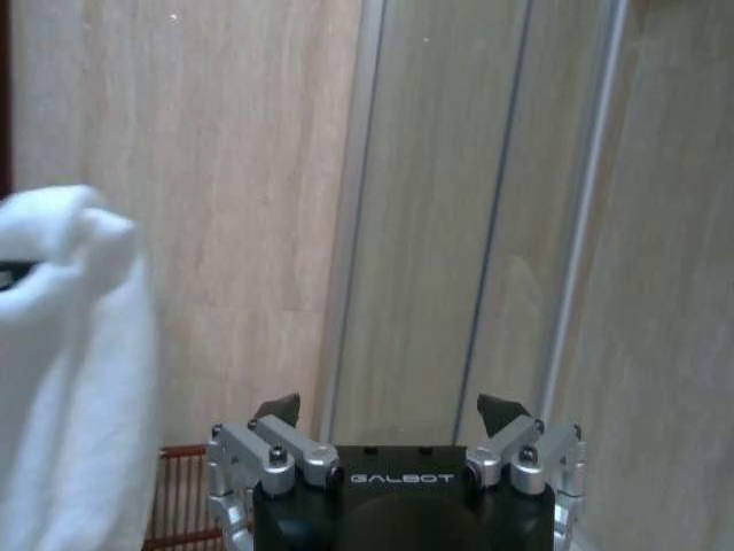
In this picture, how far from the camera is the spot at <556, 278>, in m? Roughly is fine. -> 0.39 m or so.
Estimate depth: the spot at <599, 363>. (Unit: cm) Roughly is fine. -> It's about 107 cm away.
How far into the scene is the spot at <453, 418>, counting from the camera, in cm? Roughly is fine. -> Roughly 47 cm from the viewpoint.
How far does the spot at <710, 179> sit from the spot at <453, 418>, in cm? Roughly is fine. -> It comes to 90 cm.
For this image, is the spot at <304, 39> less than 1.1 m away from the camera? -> Yes
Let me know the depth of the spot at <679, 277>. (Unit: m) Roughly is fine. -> The camera is 0.94 m from the spot at <679, 277>.
